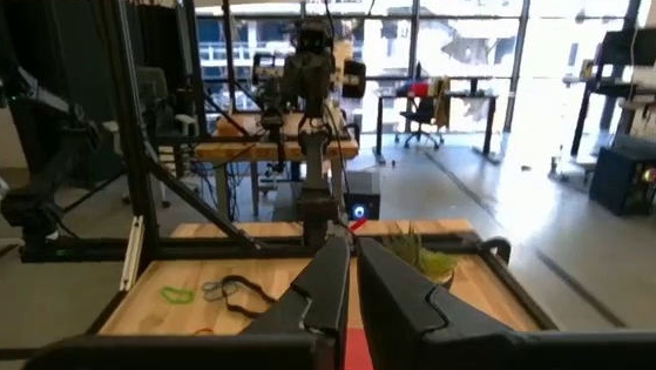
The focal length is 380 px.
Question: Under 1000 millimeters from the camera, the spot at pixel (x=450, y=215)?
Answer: No.

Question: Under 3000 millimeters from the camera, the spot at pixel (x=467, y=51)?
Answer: No.

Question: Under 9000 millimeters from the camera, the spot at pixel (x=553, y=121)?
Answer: Yes.

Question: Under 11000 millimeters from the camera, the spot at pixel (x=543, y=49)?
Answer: Yes.

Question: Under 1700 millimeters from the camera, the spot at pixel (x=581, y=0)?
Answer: No.

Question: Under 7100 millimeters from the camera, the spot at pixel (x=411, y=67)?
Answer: Yes.

